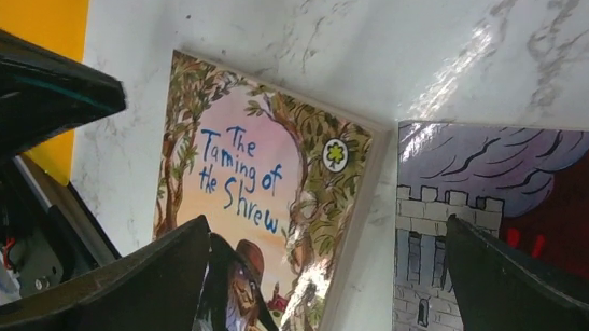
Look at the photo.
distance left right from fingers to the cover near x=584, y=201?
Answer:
right by 3 in
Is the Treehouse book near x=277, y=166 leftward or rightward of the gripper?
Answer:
left
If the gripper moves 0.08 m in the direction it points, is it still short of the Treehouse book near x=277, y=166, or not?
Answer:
nope
